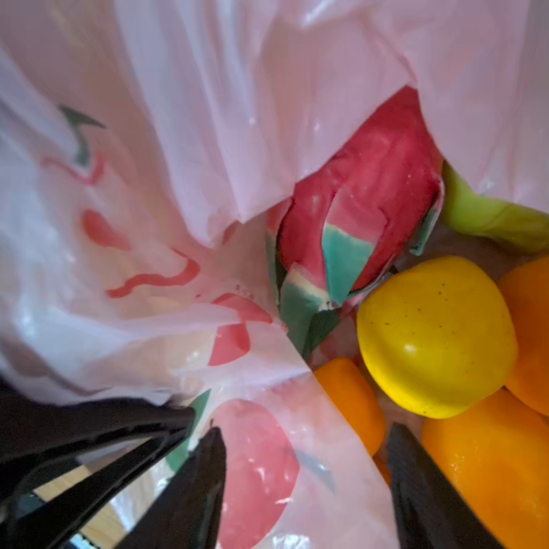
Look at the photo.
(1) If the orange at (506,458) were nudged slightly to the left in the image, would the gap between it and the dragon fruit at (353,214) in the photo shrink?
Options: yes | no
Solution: yes
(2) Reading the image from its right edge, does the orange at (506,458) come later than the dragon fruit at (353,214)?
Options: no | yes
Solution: no
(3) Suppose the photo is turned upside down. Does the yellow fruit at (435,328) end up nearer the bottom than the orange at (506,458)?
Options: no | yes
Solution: yes
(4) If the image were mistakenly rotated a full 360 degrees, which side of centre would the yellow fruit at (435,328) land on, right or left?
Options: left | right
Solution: right
